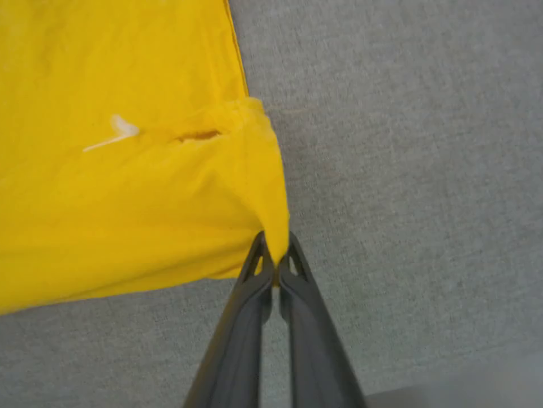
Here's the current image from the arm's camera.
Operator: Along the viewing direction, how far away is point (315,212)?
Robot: 0.139m
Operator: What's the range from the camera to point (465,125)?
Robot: 0.140m
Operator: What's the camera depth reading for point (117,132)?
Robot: 0.146m
